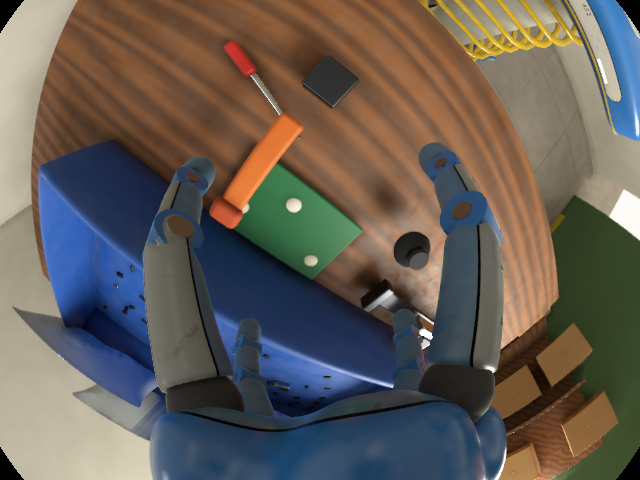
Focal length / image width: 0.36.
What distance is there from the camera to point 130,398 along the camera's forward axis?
279mm

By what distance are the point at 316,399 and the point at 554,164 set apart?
6.716ft

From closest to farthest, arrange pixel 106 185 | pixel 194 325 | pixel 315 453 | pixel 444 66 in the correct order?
1. pixel 315 453
2. pixel 194 325
3. pixel 106 185
4. pixel 444 66

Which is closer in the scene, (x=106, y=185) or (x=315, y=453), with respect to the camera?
(x=315, y=453)

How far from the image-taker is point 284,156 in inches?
12.18

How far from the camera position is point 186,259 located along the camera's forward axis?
0.056m

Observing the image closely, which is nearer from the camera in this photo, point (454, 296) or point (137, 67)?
point (454, 296)

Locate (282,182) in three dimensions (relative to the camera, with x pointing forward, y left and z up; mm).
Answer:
(311, 52, 80)

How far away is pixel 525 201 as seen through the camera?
1.122 ft

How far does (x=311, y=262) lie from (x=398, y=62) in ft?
1.102

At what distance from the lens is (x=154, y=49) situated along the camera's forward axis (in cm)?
20.1

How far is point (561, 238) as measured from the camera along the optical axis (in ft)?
3.545

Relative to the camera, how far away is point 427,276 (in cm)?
42.8

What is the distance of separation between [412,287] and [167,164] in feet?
1.675

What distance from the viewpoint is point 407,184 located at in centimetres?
33.2

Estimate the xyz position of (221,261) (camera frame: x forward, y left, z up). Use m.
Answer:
(0.289, 0.133, -0.029)

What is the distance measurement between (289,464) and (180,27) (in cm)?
43.7

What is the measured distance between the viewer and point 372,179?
329 millimetres

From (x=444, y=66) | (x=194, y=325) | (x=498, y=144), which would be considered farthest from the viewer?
(x=498, y=144)

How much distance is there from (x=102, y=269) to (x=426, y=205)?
74.2 cm

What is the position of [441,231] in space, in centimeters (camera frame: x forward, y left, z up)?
(37.6, -22.0, 1.5)

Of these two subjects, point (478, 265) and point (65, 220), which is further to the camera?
point (65, 220)

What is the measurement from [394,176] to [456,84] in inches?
7.27
